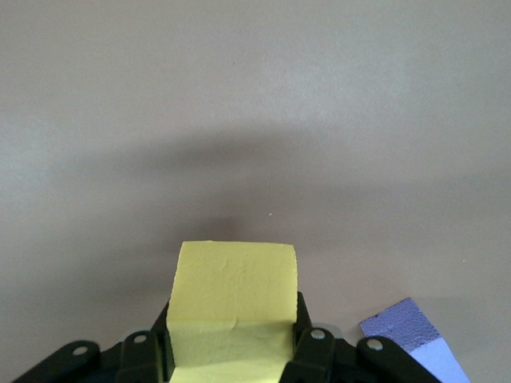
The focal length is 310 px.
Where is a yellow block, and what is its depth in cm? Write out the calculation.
Position in the image: (231, 315)
Opposite edges: (168, 311), (295, 311)
Apparent size = 295 − 168 = 127 px
True size ≈ 5.1 cm
Depth = focal length × true size / apparent size = 310 × 5.1 / 127 = 12.4 cm
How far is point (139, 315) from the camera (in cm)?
32.3
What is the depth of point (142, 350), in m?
0.11
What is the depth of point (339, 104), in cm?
27.0
